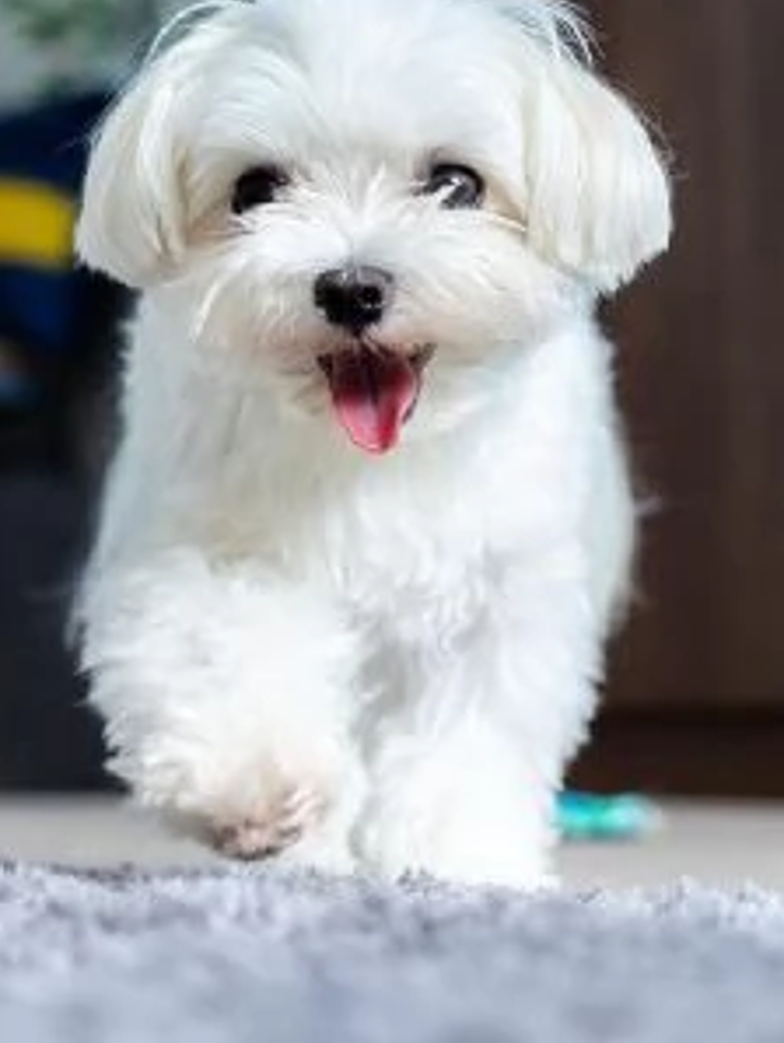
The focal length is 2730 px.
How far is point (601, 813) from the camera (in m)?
2.400
